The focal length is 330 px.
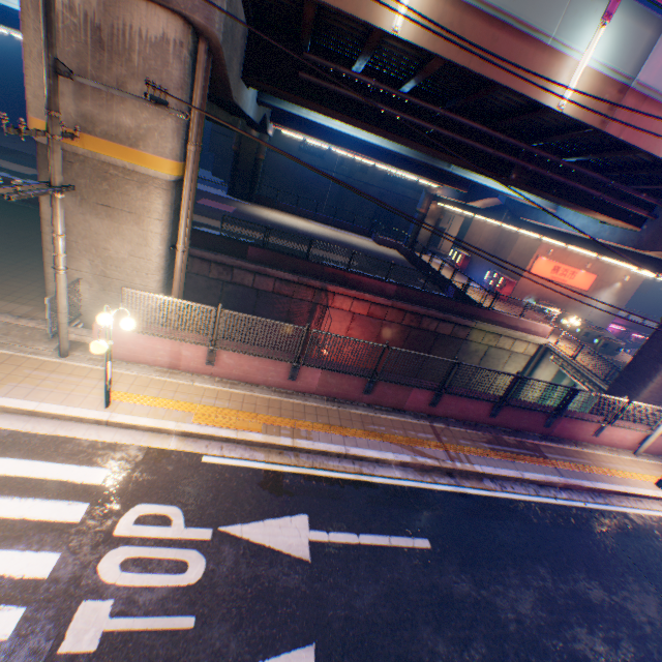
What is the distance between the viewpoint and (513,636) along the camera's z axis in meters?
6.00

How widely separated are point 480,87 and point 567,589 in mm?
13036

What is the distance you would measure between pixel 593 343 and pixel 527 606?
2459 cm

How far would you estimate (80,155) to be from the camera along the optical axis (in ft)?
25.9

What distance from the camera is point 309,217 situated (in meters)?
39.0

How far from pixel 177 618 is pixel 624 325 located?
5073 cm

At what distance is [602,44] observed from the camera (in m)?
8.55

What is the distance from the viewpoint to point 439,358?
972cm

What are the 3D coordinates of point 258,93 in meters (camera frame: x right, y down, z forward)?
(-3.40, -11.08, 15.45)

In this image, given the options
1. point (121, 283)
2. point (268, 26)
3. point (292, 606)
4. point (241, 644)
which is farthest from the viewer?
point (268, 26)

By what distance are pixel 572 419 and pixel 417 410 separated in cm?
596

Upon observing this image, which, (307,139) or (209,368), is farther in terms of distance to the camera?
(307,139)

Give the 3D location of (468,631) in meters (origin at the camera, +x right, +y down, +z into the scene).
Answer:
(2.42, 5.32, 5.86)

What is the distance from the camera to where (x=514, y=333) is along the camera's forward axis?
22.6 m

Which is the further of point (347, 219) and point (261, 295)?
point (347, 219)

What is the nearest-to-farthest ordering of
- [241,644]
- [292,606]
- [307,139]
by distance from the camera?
1. [241,644]
2. [292,606]
3. [307,139]

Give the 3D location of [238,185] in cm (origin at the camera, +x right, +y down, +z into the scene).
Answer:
(-1007, -1581, 3600)

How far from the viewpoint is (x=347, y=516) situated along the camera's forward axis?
7.11m

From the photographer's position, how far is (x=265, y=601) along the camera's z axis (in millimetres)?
5340

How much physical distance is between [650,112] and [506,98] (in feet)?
12.8

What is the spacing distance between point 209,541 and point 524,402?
35.5 ft

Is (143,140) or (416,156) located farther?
(416,156)

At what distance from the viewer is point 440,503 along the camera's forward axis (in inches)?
323
